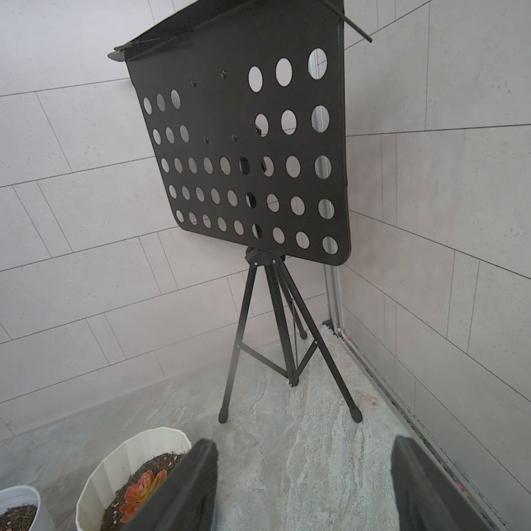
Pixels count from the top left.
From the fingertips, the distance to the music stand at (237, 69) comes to 384 mm.
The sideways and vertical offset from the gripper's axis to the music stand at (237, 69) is 80 mm to the left and 139 mm up.
